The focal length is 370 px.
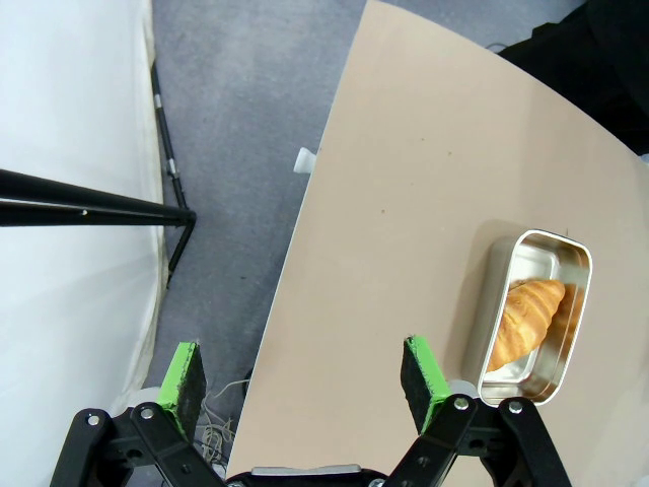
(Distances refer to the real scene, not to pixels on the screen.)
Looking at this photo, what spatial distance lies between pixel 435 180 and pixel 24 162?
66.6 cm

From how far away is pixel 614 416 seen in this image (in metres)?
0.437

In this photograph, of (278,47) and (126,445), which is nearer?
(126,445)

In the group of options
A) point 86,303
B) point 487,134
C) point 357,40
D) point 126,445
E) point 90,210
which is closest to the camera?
point 126,445

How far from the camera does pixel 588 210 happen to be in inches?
15.29

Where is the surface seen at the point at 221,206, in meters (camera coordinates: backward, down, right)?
(-1.165, -0.138, -0.337)

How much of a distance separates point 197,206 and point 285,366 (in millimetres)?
930

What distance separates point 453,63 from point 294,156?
0.868 metres

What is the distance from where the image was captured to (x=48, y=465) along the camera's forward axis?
19.72 inches

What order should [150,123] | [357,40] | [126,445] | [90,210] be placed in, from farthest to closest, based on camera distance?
[150,123]
[90,210]
[357,40]
[126,445]

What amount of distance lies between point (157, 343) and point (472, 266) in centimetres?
114.3

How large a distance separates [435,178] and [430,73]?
11.2 centimetres

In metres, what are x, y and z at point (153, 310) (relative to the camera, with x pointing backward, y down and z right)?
(-1.095, 0.201, -0.555)

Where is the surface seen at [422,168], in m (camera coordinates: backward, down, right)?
(-0.350, -0.079, 0.097)

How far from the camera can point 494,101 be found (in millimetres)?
357

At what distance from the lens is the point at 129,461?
0.087 m

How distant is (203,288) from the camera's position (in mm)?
1180

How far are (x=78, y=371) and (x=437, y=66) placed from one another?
33.80 inches

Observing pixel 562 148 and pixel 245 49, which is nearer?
pixel 562 148

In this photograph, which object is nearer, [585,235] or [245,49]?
[585,235]

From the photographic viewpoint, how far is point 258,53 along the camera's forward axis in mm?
1130

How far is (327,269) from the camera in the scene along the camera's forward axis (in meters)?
0.345

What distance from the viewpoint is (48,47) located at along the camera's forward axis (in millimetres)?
519
